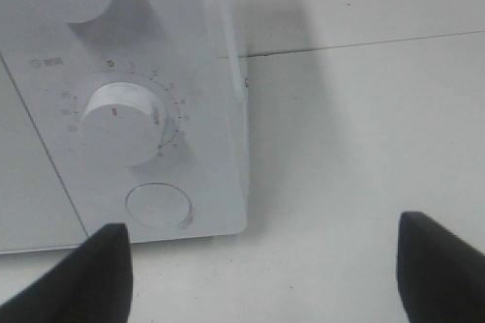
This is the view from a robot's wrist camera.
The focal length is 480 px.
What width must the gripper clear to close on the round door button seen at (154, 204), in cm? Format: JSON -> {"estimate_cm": 3.5}
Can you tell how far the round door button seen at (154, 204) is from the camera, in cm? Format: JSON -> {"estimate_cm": 26.8}
